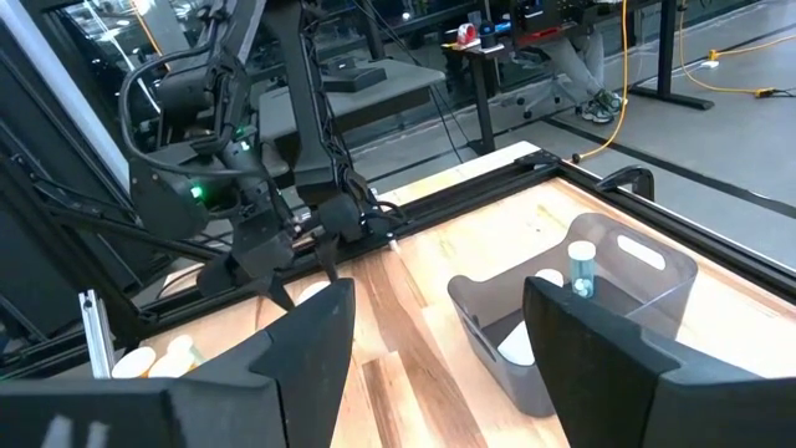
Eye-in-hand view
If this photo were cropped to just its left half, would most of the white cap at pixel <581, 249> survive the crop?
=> No
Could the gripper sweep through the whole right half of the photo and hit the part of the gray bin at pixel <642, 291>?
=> Yes
